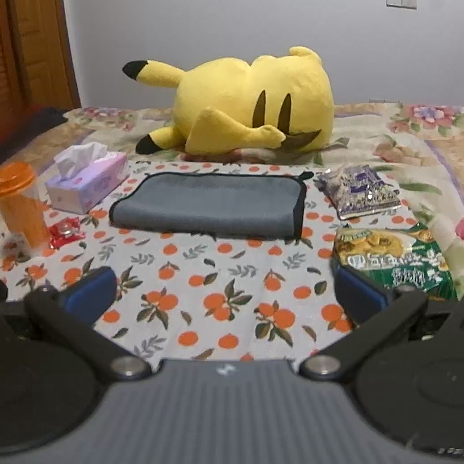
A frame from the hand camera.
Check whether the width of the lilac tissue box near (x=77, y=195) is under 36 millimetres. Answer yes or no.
no
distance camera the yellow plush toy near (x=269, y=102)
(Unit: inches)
about 28.0 inches
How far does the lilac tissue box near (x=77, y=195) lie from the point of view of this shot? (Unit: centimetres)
about 53.5 centimetres
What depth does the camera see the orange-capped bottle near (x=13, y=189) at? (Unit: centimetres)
about 39.0 centimetres
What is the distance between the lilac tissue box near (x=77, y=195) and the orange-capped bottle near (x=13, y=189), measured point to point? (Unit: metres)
about 0.150 metres
